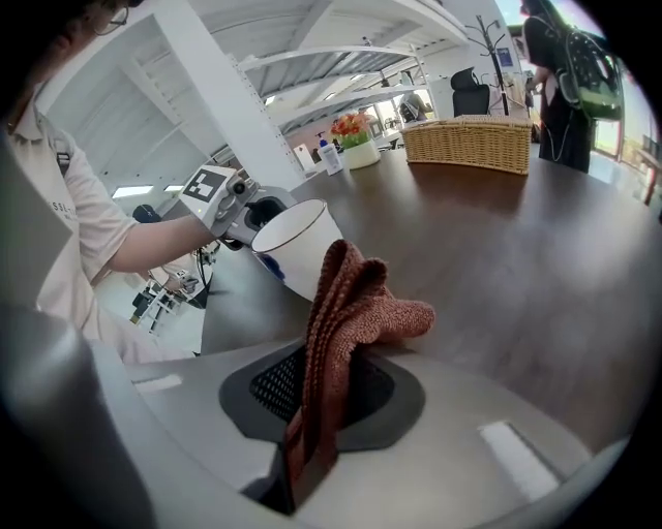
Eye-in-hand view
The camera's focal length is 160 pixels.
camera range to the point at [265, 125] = 65.7 centimeters
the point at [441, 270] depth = 14.0 centimeters
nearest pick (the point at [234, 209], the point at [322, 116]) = the point at [234, 209]
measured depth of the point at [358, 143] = 46.1 centimeters
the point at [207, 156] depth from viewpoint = 326.7 centimeters
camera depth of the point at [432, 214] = 20.0 centimeters
